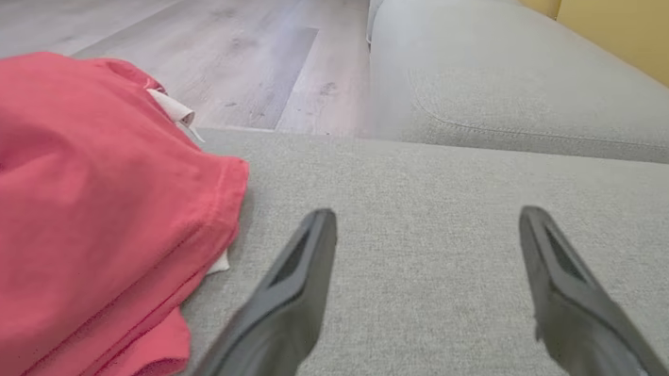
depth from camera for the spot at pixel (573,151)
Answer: roughly 591 millimeters
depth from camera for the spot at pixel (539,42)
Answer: roughly 910 millimeters
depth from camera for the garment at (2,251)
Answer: roughly 187 millimeters
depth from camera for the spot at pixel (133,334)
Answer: roughly 211 millimeters
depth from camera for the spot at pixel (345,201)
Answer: roughly 323 millimeters
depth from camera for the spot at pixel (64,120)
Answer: roughly 218 millimeters
